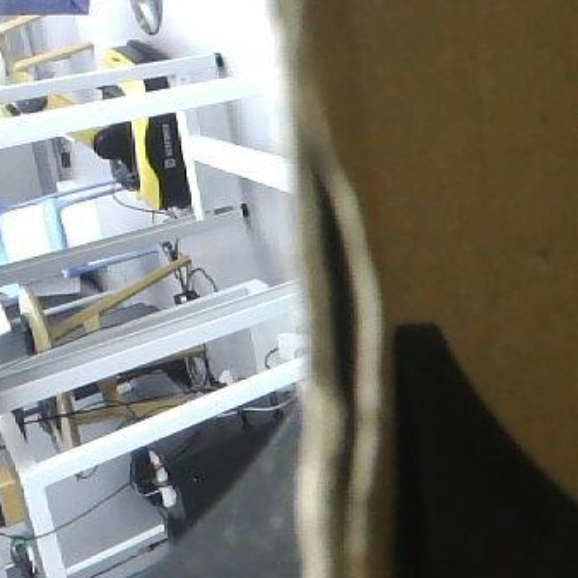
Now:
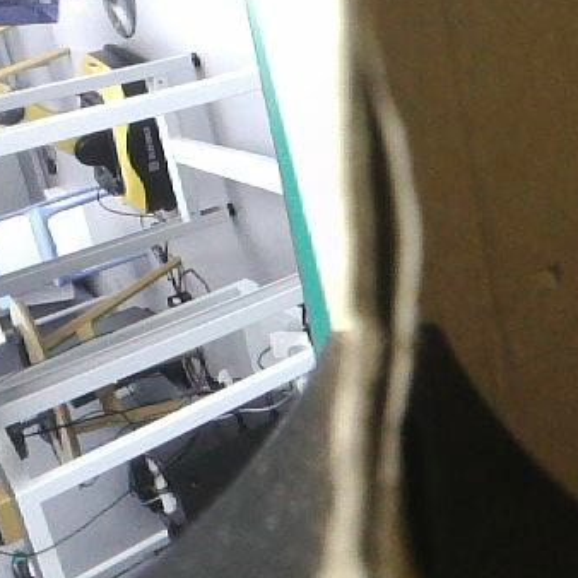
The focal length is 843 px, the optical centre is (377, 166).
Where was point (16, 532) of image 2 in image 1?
[18, 515]
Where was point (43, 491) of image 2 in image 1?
[47, 476]
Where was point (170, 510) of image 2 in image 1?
[169, 504]
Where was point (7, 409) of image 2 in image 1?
[15, 393]
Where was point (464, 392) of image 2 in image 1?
on the gripper
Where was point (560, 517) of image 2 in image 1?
on the gripper
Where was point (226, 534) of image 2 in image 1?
on the gripper
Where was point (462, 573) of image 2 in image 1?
on the gripper
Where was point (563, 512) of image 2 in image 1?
on the gripper
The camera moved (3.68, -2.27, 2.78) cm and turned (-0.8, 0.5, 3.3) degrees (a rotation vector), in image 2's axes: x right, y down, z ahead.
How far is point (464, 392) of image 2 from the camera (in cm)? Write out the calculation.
In image 1: it moves with the camera, so can't triangulate
Estimated depth ≈ 9.5 cm
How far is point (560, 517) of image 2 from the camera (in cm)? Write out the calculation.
In image 1: it moves with the camera, so can't triangulate
Estimated depth ≈ 7.2 cm
